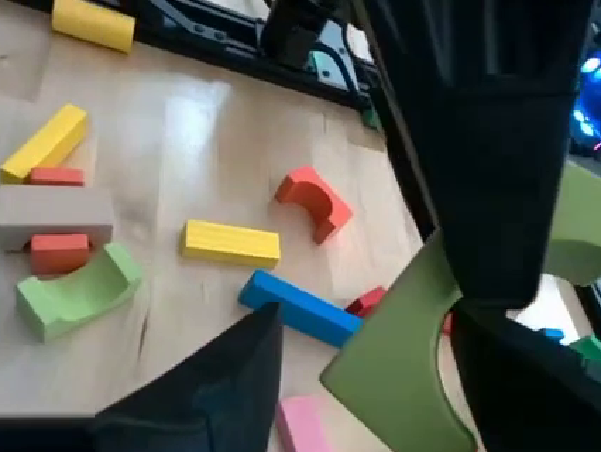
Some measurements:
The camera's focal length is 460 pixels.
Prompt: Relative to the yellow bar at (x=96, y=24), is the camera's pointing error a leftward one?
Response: no

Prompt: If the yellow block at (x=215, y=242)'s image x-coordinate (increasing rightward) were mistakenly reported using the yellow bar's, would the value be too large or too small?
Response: too small

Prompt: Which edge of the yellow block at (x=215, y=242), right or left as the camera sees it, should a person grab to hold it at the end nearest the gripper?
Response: right

